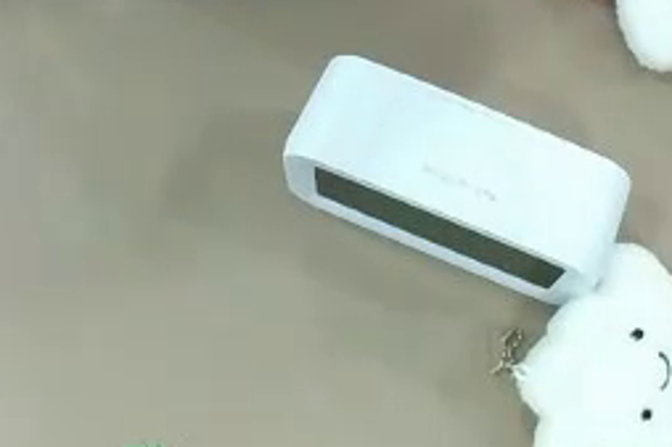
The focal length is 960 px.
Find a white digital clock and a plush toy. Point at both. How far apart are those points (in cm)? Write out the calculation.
White digital clock: pixel (395, 154), depth: about 37.0 cm
Plush toy: pixel (607, 379), depth: about 37.8 cm
Offset across the image: about 12.3 cm
Depth offset = 37.8 - 37.0 = 0.8 cm
Straight-line distance = sqrt(offset across the image^2 + depth offset^2) = sqrt(12.3^2 + 0.8^2) = 12.3 cm
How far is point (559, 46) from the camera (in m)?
0.46
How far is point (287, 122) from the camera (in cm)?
44.0
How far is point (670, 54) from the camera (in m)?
0.44
